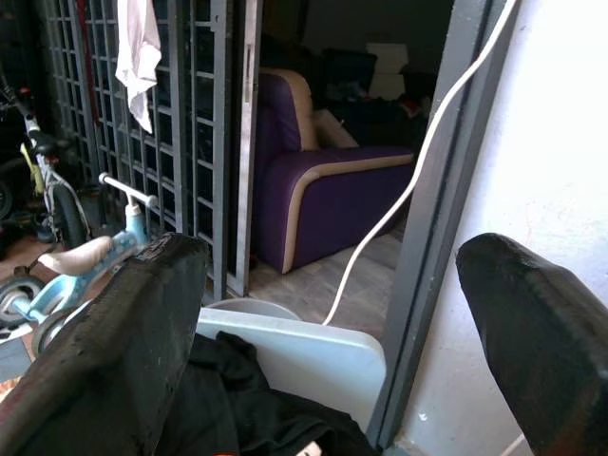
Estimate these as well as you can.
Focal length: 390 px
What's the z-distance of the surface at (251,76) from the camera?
Maybe 40.9 inches.

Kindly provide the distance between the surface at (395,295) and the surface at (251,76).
I'd say 27.0 inches.

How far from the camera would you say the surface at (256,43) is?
Roughly 40.1 inches.

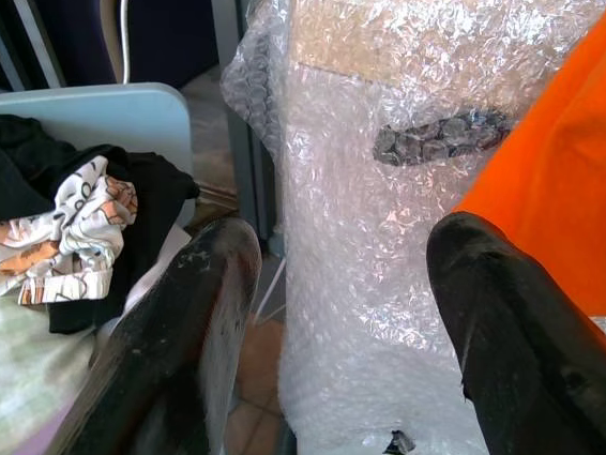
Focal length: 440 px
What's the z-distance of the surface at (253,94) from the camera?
Maybe 9.7 inches.

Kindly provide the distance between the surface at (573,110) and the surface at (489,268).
I'd say 4.1 inches.

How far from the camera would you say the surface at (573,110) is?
Roughly 5.7 inches.

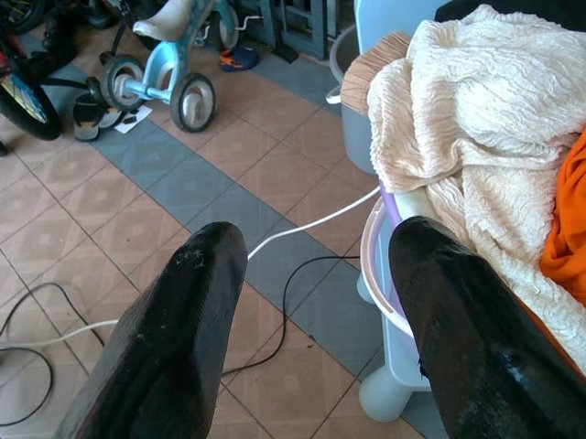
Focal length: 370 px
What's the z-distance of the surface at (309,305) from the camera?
Maybe 33.6 inches.

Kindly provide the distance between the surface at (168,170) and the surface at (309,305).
I'd say 22.0 inches.

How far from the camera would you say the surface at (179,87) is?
Roughly 38.6 inches.

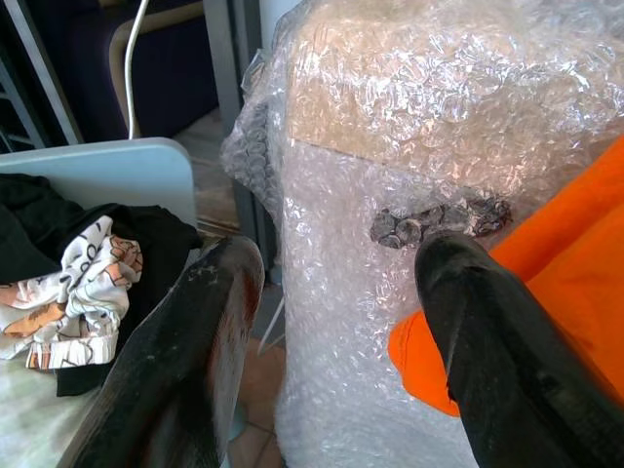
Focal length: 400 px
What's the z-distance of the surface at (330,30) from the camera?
Maybe 6.2 inches.

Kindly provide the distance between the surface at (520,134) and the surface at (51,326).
I'd say 13.1 inches.

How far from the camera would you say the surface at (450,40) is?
Roughly 5.5 inches.

